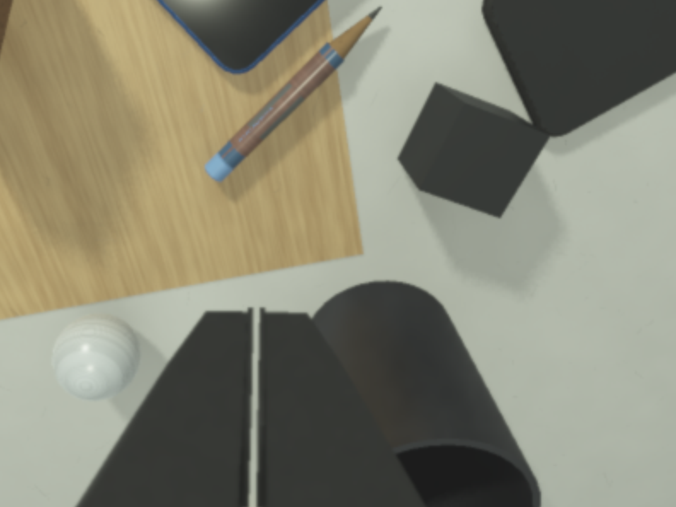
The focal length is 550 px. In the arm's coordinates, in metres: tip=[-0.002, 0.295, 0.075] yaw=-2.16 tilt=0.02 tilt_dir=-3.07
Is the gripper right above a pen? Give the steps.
Pen: at (285, 99)
Spot straight below the gripper: (256, 119)
Offset right in the image ≈ 0.012 m
Offset up in the image ≈ 0.009 m
Image right, in the arm's axes = (cos(yaw), sin(yaw)) = (cos(-2.16), sin(-2.16)) = (-0.556, -0.831)
Image up, in the arm's axes = (-sin(yaw), cos(yaw)) = (0.831, -0.556)
Move = offset right · image right + offset up · image up = 0.012 · (-0.556, -0.831) + 0.009 · (0.831, -0.556) = (0.001, -0.015) m
Goal = tip + move = (-0.002, 0.295) + (0.001, -0.015) = (-0.001, 0.280) m
Distance to move = √(0.001² + (-0.015)²) = 0.015 m
Lined up (within 0.02 m)? 0.015 < 0.02, so yes
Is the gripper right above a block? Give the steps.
Block: at (470, 151)
Spot straight below the gripper: (256, 119)
Offset right in the image ≈ 0.084 m
Offset up in the image ≈ -0.003 m
Image right, in the arm's axes = (cos(yaw), sin(yaw)) = (cos(-2.16), sin(-2.16)) = (-0.556, -0.831)
Image up, in the arm's axes = (-sin(yaw), cos(yaw)) = (0.831, -0.556)
Move = offset right · image right + offset up · image up = 0.084 · (-0.556, -0.831) + (-0.003) · (0.831, -0.556) = (-0.049, -0.068) m
Goal = tip + move = (-0.002, 0.295) + (-0.049, -0.068) = (-0.051, 0.227) m
Distance to move = √((-0.049)² + (-0.068)²) = 0.084 m
Lined up (within 0.02 m)? 0.084 ≥ 0.02, so no
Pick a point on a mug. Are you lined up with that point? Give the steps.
Mug: at (434, 408)
Spot straight below the gripper: (256, 119)
Offset right in the image ≈ 0.067 m
Offset up in the image ≈ -0.086 m
Image right, in the arm's axes = (cos(yaw), sin(yaw)) = (cos(-2.16), sin(-2.16)) = (-0.556, -0.831)
Image up, in the arm's axes = (-sin(yaw), cos(yaw)) = (0.831, -0.556)
Move = offset right · image right + offset up · image up = 0.067 · (-0.556, -0.831) + (-0.086) · (0.831, -0.556) = (-0.109, -0.008) m
Goal = tip + move = (-0.002, 0.295) + (-0.109, -0.008) = (-0.111, 0.287) m
Distance to move = √((-0.109)² + (-0.008)²) = 0.109 m
Lined up (within 0.02 m)? 0.109 ≥ 0.02, so no
